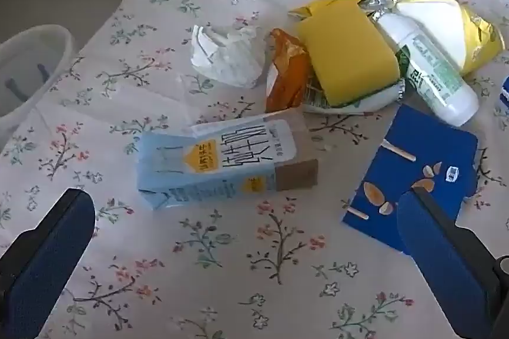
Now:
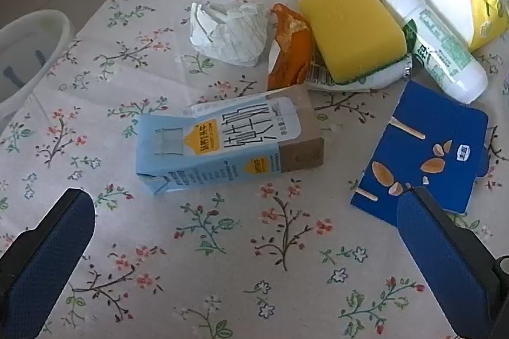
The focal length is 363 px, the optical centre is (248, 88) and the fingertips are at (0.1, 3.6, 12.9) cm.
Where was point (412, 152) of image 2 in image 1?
[403, 173]
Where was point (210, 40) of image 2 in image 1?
[210, 61]
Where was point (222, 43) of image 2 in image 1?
[222, 64]
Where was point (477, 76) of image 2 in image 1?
[468, 99]
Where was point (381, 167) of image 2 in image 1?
[373, 188]
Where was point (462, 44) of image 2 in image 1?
[454, 69]
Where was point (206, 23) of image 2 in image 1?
[206, 45]
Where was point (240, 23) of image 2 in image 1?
[239, 47]
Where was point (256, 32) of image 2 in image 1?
[255, 55]
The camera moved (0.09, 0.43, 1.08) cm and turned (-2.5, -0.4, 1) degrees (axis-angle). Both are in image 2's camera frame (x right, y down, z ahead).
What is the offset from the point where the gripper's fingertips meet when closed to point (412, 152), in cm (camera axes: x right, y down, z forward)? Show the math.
Same point in image 1: (403, 173)
Lens distortion: too large to triangulate
Depth: about 21.5 cm
Right of the camera: about 10.6 cm
Down from the camera: about 4.2 cm
From the fingertips = (right, down, depth) - fingertips = (10.6, 4.2, 21.5) - (0.1, 3.6, 12.9) = (10.5, 0.6, 8.6) cm
Would closing now pinch that exact spot? no
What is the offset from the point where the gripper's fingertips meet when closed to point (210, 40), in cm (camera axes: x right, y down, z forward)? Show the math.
Same point in image 1: (210, 61)
Lens distortion: small
Without the rotation = (210, 61) rotated by (2.5, 0.4, -1) degrees = (212, 46)
Disparity in y = 46 - 40 = 6 px, too small to triangulate
Depth: about 29.5 cm
Right of the camera = (x - centre x) * depth / focal length = (210 - 248) * 29.5 / 363 = -3.1 cm
Down from the camera = (y - centre y) * depth / focal length = (40 - 88) * 29.5 / 363 = -3.9 cm
From the fingertips = (right, down, depth) - fingertips = (-3.1, -3.9, 29.5) - (0.1, 3.6, 12.9) = (-3.2, -7.5, 16.6) cm
Would closing now pinch that exact spot? no
